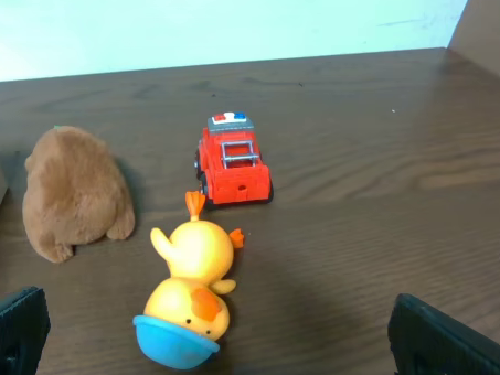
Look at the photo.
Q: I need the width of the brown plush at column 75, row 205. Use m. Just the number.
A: 0.079
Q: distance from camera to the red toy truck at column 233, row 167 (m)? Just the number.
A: 0.304
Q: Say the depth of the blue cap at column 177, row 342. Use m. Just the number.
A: 0.202
